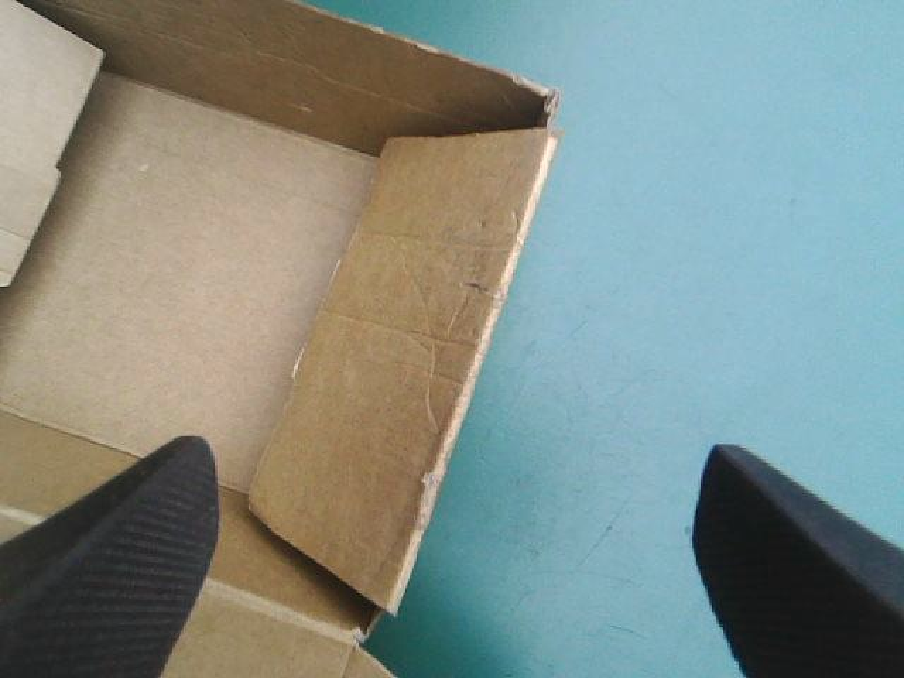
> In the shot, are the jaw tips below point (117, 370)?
yes
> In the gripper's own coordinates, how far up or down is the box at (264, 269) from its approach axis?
1.0 inches down
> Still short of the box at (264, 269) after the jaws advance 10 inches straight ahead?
no
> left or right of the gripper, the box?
left
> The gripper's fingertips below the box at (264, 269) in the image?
yes
